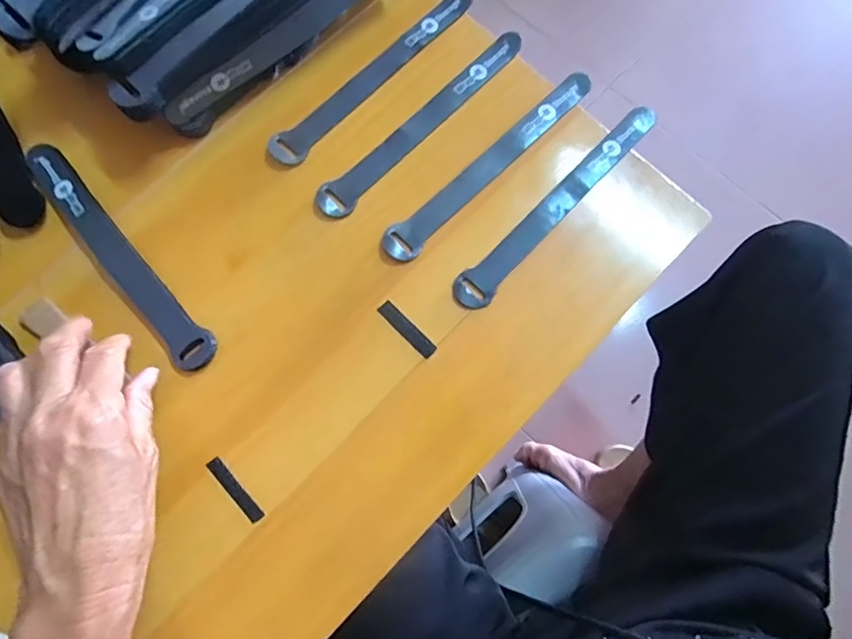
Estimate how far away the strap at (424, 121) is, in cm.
36.2
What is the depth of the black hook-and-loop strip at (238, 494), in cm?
30.8
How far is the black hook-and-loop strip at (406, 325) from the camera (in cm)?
33.0
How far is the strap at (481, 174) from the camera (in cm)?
35.5
